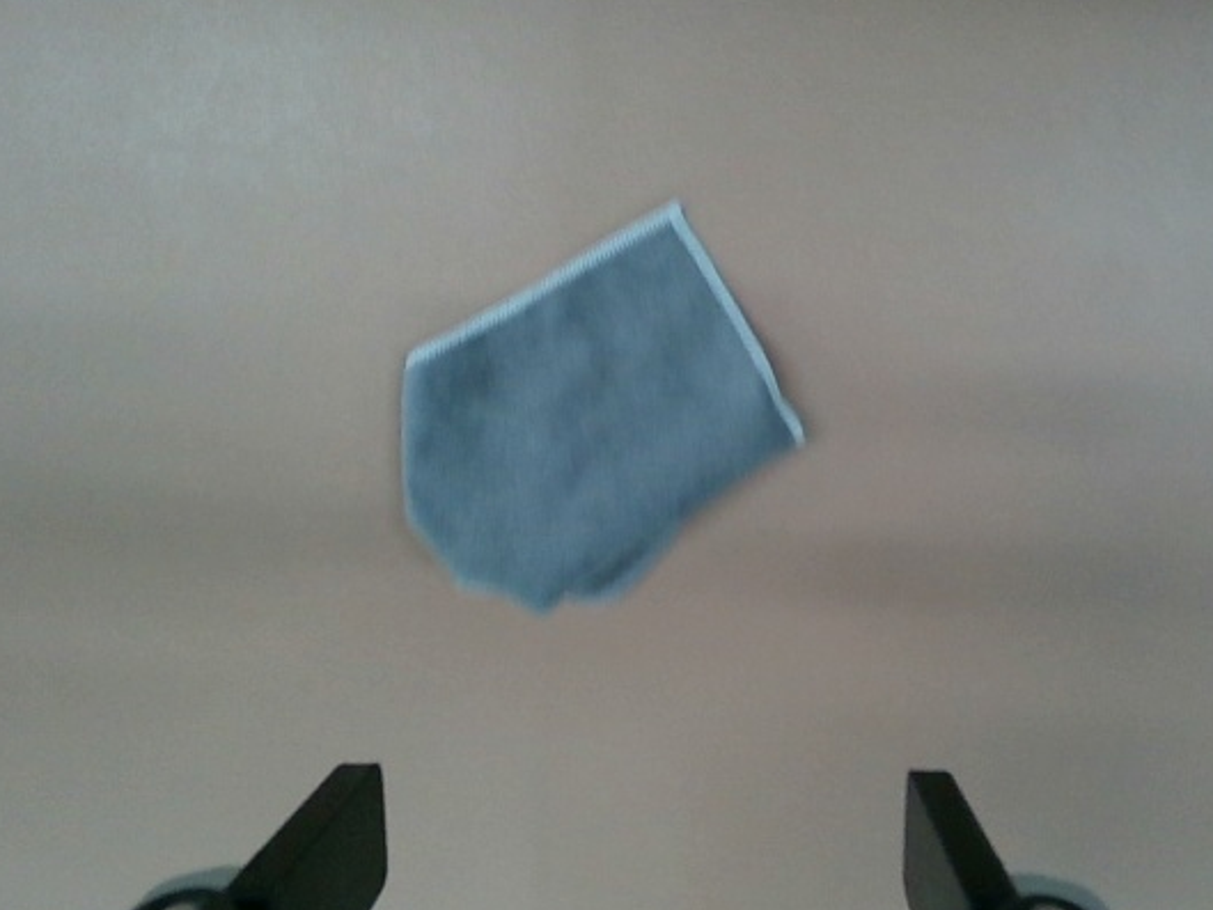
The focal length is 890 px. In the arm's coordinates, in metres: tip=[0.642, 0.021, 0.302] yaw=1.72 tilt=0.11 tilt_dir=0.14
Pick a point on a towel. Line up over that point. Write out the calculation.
Towel: pixel (583, 427)
Where the gripper would land: (684, 450)
Offset right in the image ≈ -0.051 m
Offset up in the image ≈ 0.012 m
Image right, in the arm's axes = (cos(yaw), sin(yaw)) = (cos(1.72), sin(1.72)) = (-0.149, 0.989)
Image up, in the arm's axes = (-sin(yaw), cos(yaw)) = (-0.989, -0.149)
Move = offset right · image right + offset up · image up = -0.051 · (-0.149, 0.989) + 0.012 · (-0.989, -0.149) = (-0.004, -0.052) m
New position = tip + move = (0.642, 0.021) + (-0.004, -0.052) = (0.638, -0.031) m
Distance to move = √((-0.004)² + (-0.052)²) = 0.052 m
Lined up to begin with (within 0.02 m)? 0.052 ≥ 0.02, so no
